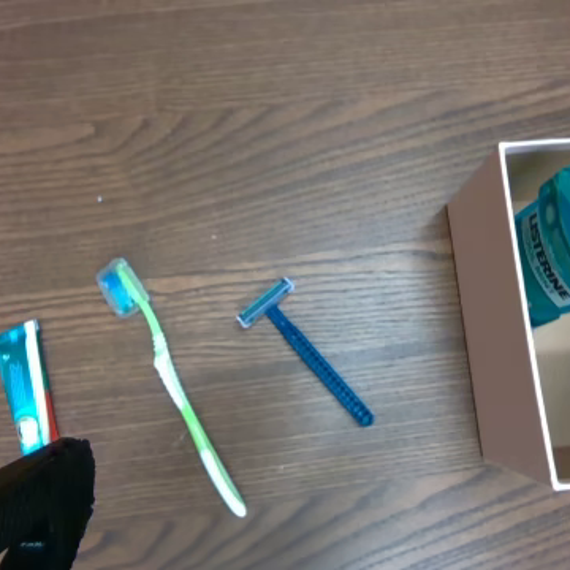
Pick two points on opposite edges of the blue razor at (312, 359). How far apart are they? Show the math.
Actual span ≈ 11.2 cm
Endpoints: (261, 297), (368, 425)
Apparent span = √((368 − 261)² + (425 − 297)²) = 167 px
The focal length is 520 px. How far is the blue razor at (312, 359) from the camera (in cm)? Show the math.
Depth = focal length × actual span ÷ apparent span = 520 × 11.2 ÷ 167 = 34.9 cm
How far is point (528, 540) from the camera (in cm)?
34.6
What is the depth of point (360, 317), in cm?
36.5
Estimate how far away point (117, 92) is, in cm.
38.3
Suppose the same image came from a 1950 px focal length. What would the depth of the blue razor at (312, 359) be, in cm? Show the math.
Depth = focal length × actual span ÷ apparent span = 1950 × 11.2 ÷ 167 = 130.8 cm
